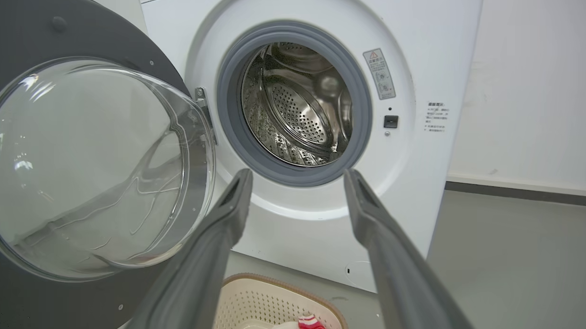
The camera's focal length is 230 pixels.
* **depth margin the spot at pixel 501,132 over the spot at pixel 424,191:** 39.8 cm
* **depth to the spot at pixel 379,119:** 41.0 cm
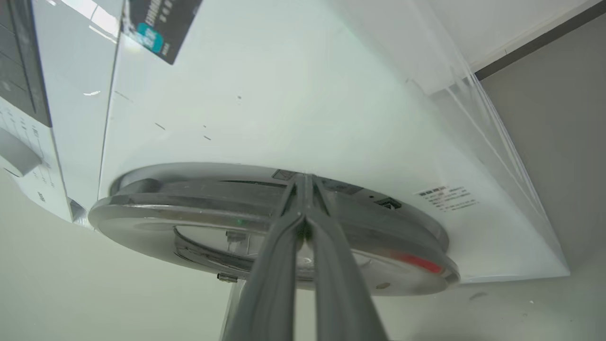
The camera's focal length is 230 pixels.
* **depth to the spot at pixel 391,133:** 14.0 cm
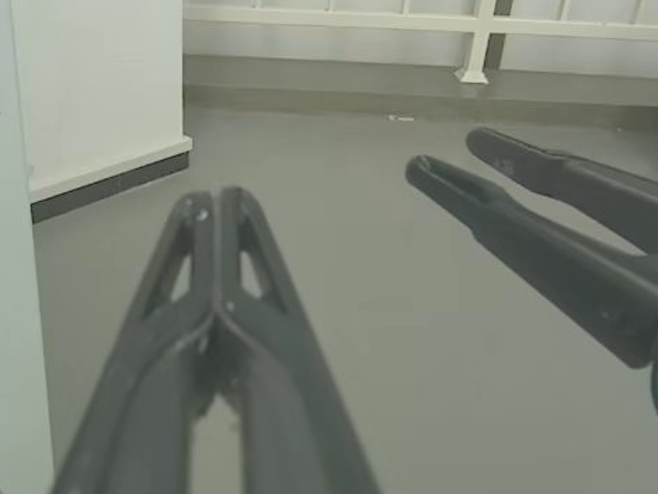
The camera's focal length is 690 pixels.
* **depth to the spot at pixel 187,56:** 198.5 cm
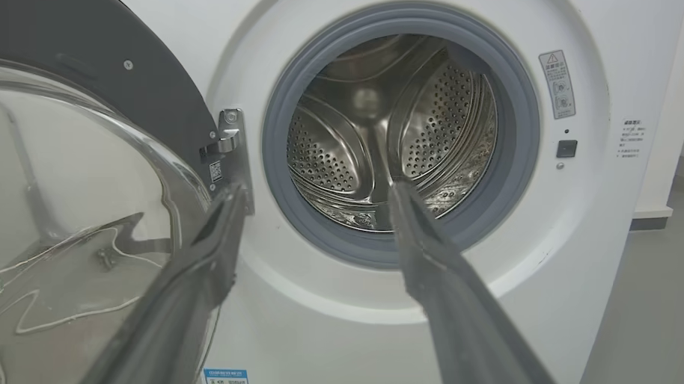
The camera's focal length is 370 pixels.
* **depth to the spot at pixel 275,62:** 41.4 cm
